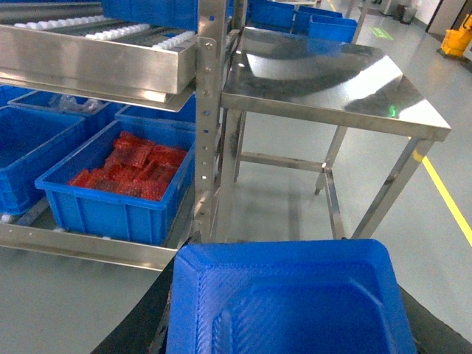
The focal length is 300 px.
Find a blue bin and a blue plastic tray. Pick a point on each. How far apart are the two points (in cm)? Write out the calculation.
Blue bin: at (125, 217), depth ~ 80.3 cm
Blue plastic tray: at (315, 296), depth ~ 6.1 cm
Gap in the image plane ~ 33.6 cm
Depth gap = 80.3 - 6.1 = 74.2 cm
Distance = sqrt(gap in the image plane**2 + depth gap**2) = sqrt(33.6**2 + 74.2**2) = 81.5 cm
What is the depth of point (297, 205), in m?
1.591
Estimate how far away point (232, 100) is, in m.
0.705
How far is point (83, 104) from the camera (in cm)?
145.0
